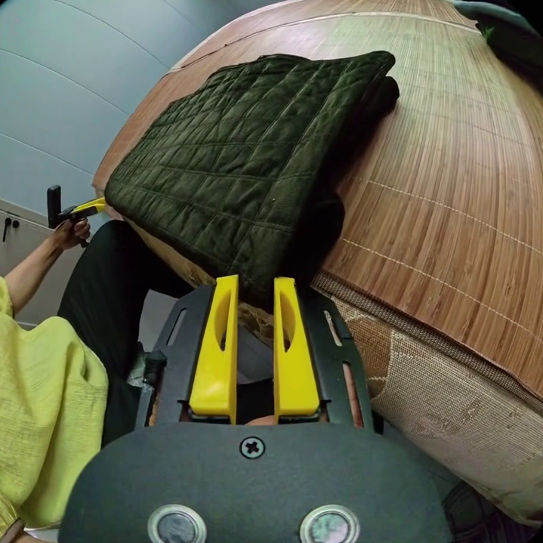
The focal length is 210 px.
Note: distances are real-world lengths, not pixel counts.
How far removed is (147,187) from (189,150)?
0.113 m

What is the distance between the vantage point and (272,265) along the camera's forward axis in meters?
0.188

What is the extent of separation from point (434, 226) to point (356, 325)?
13.0 centimetres

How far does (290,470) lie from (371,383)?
175 millimetres

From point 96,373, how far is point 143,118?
1.168 metres

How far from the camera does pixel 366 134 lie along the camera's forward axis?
0.778ft

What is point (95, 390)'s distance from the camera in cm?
25.2

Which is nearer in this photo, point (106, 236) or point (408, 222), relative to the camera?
point (408, 222)

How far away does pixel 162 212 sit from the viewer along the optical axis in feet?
1.005

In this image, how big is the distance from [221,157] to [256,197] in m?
0.122

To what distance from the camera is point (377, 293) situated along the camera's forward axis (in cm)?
18.6

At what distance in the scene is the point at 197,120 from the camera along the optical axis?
1.248 ft

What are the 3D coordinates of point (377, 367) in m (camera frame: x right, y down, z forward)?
(0.102, 0.088, 0.171)

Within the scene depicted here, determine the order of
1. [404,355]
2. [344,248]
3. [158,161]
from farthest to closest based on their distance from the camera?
[158,161] > [344,248] > [404,355]

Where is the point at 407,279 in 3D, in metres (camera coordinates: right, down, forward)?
(0.130, 0.006, 0.177)

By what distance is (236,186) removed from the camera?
25.1cm

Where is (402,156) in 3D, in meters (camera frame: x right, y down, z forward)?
(0.161, -0.142, 0.210)

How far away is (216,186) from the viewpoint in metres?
0.270

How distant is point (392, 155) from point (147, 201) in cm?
40.1

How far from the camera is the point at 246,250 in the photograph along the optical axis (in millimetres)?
212

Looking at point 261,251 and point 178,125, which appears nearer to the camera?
point 261,251

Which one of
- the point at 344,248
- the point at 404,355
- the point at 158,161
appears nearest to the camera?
the point at 404,355

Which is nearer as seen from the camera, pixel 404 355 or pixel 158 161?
pixel 404 355
